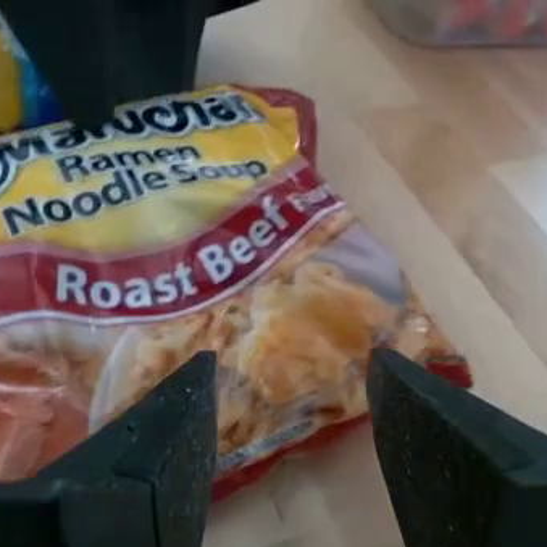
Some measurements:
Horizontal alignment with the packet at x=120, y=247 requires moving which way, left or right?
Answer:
Left.
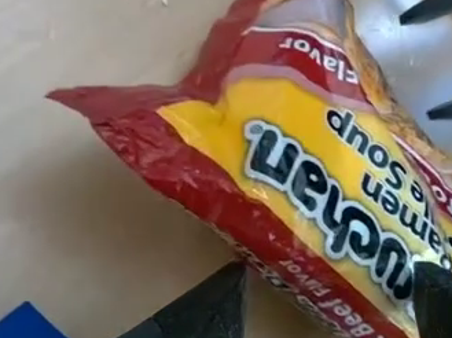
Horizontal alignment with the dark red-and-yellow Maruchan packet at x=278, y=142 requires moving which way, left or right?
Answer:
Left.
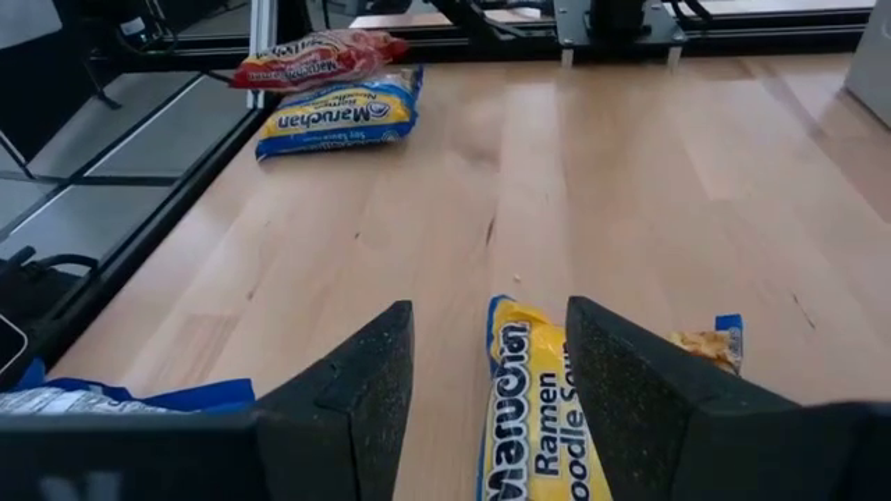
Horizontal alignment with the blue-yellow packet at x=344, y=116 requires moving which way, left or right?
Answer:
Left.
